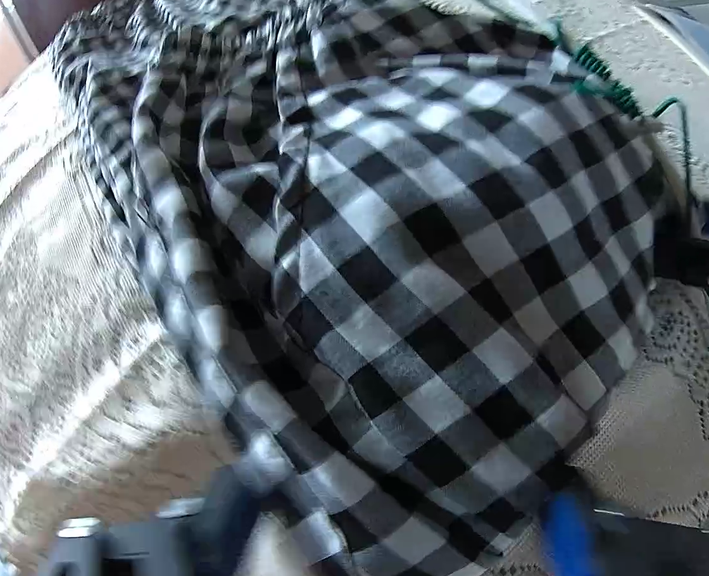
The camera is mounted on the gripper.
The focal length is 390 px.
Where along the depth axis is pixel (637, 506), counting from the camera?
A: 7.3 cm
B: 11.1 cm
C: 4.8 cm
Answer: B
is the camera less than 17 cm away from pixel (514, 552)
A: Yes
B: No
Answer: A
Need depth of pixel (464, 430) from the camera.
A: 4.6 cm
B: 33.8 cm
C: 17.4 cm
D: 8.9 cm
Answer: D
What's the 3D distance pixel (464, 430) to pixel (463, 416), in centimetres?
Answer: 0.3 cm
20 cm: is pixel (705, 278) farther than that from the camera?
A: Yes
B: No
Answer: B
